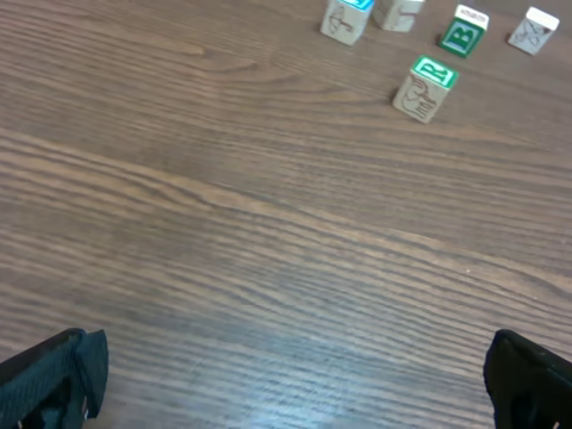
- Right or left: which way to slide the gripper toward the pale wooden cube located at (539, 24)?
- Right
- how to center the jaws on the green-topped cube located at (467, 28)? left or right, up or down, how much
- 16.6 centimetres to the right and 7.2 centimetres up
- What vertical offset, in the gripper frame, lies between the pale wooden cube located at (539, 24) and the gripper's approach axis?
- 7.6 centimetres up
